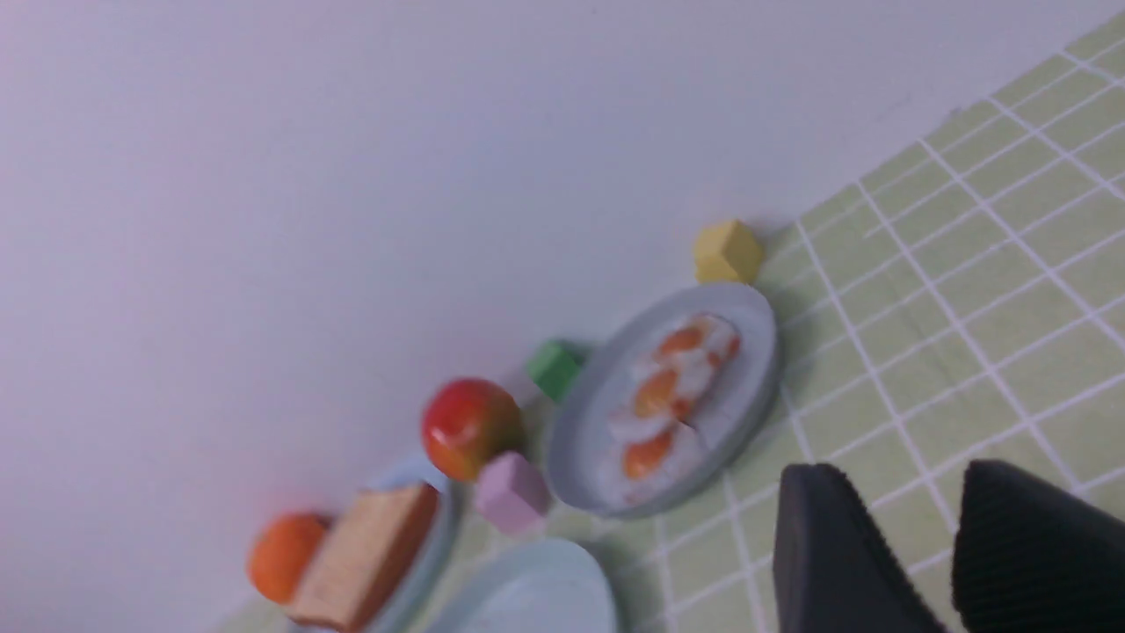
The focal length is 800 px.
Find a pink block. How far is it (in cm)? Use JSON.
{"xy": [513, 495], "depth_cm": 52.9}
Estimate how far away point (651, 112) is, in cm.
53.7
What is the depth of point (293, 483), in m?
0.741
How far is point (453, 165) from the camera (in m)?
0.566
